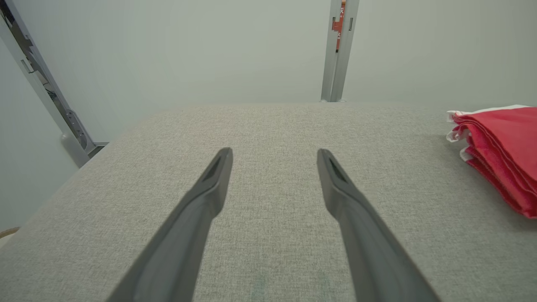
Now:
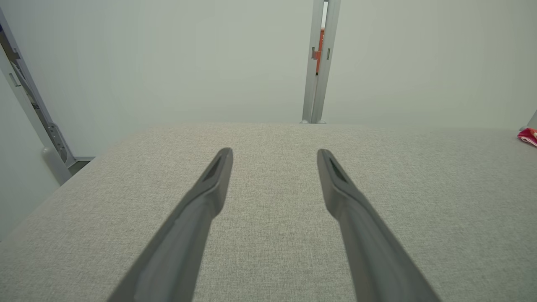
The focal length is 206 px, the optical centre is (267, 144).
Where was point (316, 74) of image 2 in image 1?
[337, 47]
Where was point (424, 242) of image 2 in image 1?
[477, 237]
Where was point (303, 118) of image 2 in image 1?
[322, 96]
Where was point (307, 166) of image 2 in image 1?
[334, 149]
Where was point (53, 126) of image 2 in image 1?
[70, 112]
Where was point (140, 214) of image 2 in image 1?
[153, 203]
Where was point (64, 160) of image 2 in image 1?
[84, 146]
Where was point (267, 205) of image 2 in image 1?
[291, 193]
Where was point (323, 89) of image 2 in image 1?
[344, 65]
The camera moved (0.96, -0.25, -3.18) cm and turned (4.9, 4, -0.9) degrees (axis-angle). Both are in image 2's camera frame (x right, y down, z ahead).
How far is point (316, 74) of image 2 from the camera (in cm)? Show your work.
Match in image 1: (337, 47)
Lens distortion: small
With the camera's turn undone = (337, 47) rotated by (-4.9, -4, 0.9) degrees = (320, 70)
Disparity in x = 320 - 316 = 4 px, too small to triangulate
Depth by eye: about 72.0 cm
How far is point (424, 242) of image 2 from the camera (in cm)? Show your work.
Match in image 1: (477, 237)
Lens distortion: too large to triangulate
Depth by eye: about 21.1 cm
